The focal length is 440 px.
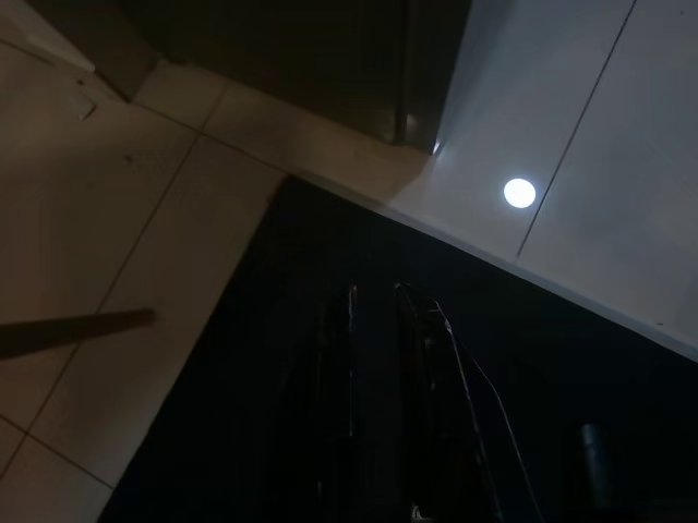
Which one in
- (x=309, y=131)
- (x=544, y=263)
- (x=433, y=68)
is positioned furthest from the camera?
(x=309, y=131)

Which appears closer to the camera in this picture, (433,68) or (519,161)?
(433,68)

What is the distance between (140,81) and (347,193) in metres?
0.498

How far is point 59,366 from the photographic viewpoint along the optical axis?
2.657ft

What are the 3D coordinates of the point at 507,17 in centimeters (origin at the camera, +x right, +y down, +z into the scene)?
(30.7, -47.1, 84.4)

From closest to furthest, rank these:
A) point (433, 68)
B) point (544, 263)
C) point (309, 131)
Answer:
point (433, 68) → point (544, 263) → point (309, 131)

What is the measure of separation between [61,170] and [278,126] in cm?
45.2

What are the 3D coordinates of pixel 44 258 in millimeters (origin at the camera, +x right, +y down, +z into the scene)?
(-600, -3, 850)

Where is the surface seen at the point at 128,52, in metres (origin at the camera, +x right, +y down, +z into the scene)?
(-0.426, -0.399, 0.834)

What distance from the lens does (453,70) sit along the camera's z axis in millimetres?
492

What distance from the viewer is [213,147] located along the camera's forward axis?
86.2cm

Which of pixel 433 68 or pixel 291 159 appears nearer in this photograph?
pixel 433 68

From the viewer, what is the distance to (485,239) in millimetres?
753

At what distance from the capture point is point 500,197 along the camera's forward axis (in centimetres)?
76.6

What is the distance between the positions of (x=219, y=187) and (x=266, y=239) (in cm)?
14.3

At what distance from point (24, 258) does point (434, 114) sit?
32.37 inches

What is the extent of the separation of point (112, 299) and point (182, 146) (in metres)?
0.326

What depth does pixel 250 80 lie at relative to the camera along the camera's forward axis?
82.3 centimetres

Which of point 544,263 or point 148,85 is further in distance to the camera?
point 148,85

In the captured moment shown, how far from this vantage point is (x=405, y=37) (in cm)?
47.5

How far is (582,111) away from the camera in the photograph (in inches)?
30.84

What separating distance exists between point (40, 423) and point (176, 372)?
0.886 ft

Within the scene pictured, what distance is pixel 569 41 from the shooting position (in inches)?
32.17
